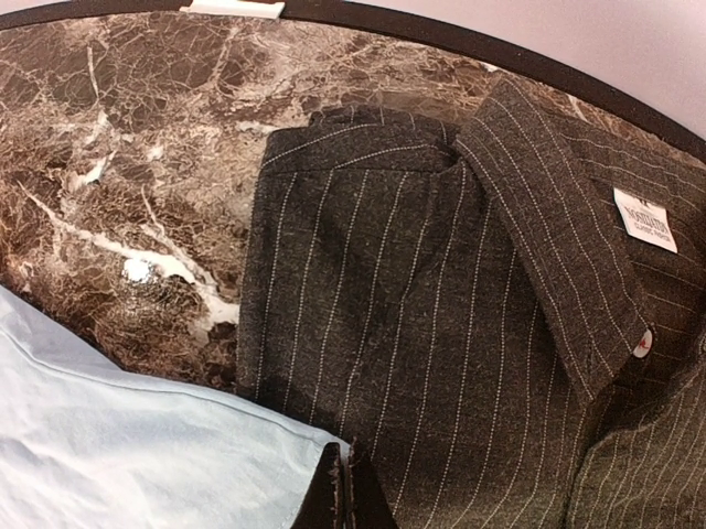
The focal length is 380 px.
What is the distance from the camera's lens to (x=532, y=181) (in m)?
0.110

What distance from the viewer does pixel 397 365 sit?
0.372ft

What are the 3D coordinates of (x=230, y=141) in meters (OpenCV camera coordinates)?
(-0.050, -0.054, 0.155)

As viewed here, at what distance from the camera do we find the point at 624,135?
0.505 feet

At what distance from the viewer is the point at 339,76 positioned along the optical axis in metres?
0.157

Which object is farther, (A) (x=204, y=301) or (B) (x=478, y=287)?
(A) (x=204, y=301)

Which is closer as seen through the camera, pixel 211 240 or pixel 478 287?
pixel 478 287

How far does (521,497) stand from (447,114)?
156mm

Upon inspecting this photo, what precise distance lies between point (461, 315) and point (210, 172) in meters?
0.117

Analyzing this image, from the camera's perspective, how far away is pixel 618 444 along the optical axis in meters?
0.108

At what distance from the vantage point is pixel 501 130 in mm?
114

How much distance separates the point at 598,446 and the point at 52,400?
0.781 ft

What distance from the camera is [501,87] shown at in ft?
0.396

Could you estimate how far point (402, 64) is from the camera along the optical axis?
15.8cm

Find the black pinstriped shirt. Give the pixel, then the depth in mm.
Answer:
(441, 298), 117 mm

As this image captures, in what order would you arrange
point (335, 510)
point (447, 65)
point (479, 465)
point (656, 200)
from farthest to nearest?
point (447, 65)
point (656, 200)
point (479, 465)
point (335, 510)

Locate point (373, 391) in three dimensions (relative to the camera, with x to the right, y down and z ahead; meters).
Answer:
(0.009, 0.038, 0.110)

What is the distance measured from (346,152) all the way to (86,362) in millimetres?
145
